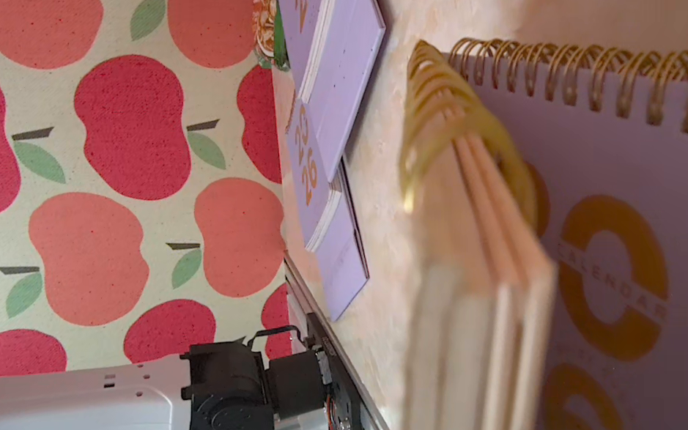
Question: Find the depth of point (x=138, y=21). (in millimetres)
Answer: 746 mm, roughly.

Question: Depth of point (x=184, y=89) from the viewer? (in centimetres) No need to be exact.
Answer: That's 78 cm.

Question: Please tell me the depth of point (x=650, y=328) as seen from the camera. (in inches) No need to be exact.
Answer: Point (x=650, y=328) sits about 4 in away.

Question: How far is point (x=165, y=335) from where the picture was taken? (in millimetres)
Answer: 854 mm from the camera.

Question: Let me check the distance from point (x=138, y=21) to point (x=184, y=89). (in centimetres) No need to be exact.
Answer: The distance is about 10 cm.

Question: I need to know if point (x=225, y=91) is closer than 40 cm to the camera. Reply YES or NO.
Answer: NO.

